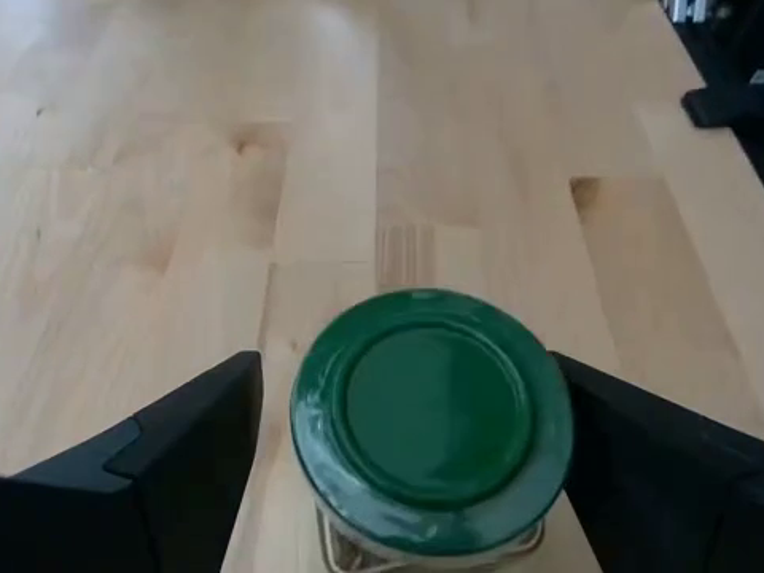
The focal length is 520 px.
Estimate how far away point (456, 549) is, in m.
0.072
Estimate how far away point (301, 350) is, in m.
0.206
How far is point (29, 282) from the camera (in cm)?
23.3
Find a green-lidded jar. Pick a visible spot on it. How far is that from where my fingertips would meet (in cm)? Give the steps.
Where the fingertips would meet: pixel (394, 382), depth ≈ 11.0 cm
Green-lidded jar: pixel (432, 411), depth ≈ 8.1 cm
Forward = object depth - fingertip depth = 8.1 - 11.0 = -2.9 cm
Right of the fingertips ≈ 0.3 cm
Down from the fingertips ≈ 0.0 cm
Total distance = √(forward² + right² + down²) = √((-2.9)² + 0.3² + 0.0²) = 2.9 cm
